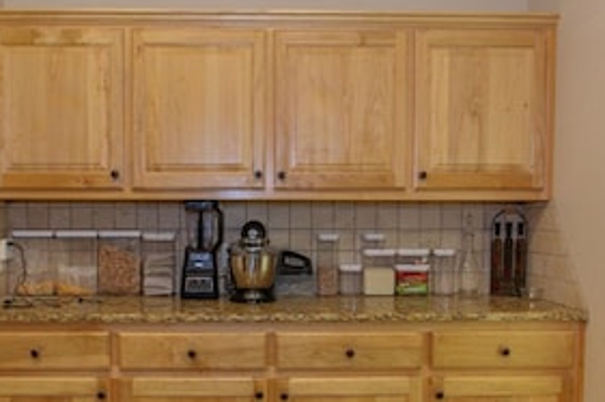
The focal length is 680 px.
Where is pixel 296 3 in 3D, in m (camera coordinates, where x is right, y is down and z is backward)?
(-0.04, -0.90, -3.22)

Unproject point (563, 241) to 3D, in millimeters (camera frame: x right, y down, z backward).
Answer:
(1060, 177, -2864)

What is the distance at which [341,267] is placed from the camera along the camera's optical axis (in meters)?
3.20

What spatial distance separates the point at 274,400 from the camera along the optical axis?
8.41 ft

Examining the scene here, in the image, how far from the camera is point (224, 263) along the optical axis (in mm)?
3215

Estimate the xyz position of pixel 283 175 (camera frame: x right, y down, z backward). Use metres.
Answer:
(-0.09, -0.10, -2.89)

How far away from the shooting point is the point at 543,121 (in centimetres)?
300

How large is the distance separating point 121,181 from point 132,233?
39 cm

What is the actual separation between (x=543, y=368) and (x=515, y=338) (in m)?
0.16

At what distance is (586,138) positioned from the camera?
8.86 feet

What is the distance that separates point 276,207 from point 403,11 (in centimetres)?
102

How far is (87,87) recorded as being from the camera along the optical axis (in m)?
2.81

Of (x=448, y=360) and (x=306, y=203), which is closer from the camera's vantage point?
(x=448, y=360)

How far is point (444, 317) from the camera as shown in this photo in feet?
8.57

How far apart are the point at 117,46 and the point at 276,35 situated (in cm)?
66

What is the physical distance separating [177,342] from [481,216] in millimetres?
1614

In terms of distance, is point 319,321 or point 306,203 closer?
point 319,321

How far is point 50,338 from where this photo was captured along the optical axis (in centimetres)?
249

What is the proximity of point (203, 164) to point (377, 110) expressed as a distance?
77 cm

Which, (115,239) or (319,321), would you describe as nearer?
(319,321)

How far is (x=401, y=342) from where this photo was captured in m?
2.61
